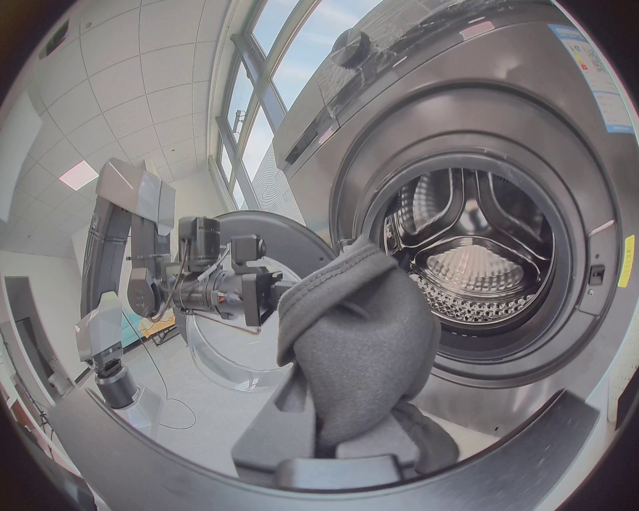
Assess if pixel column 431, row 115 is at a larger distance from the camera than pixel column 179, row 164.
A: Yes B: No
Answer:
B
Need depth of pixel column 376, row 118 from the camera.
A: 288 millimeters B: 108 millimeters C: 176 millimeters
Answer:
C
What's the z-distance of pixel column 223, row 122 from the camera?
A: 2227 millimeters B: 516 millimeters C: 1368 millimeters D: 840 millimeters
Answer:
A
Report the depth value at pixel column 293, row 111.
A: 139 millimeters B: 534 millimeters C: 272 millimeters D: 71 millimeters
Answer:
C
Looking at this photo, what's the depth of pixel column 359, row 147?
A: 106 millimeters B: 224 millimeters C: 154 millimeters
Answer:
B
Estimate the distance from the camera to pixel column 455, row 181.
A: 193 millimeters B: 353 millimeters
Answer:
B
